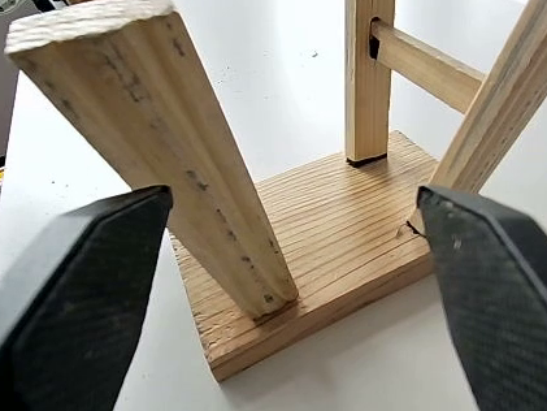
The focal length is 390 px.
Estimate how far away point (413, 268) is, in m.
0.264
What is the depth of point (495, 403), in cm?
6.9
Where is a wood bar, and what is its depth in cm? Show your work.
Pixel: (452, 81)
Endpoints: (412, 80), (431, 46)
Apparent size = √((431 − 412)² + (80 − 46)²) = 39 px
Real size ≈ 2.1 cm
Depth = focal length × real size / apparent size = 390 × 2.1 / 39 = 21.0 cm
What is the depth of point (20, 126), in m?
0.470
